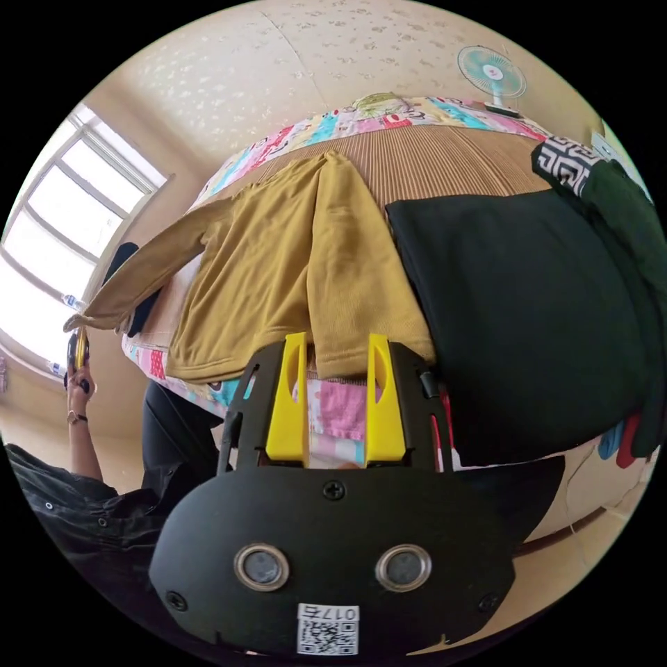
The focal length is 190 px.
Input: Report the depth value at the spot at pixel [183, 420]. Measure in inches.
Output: 15.1 inches, roughly.
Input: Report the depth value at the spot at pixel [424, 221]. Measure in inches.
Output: 7.4 inches, roughly.
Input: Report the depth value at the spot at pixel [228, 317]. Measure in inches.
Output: 12.4 inches, roughly.
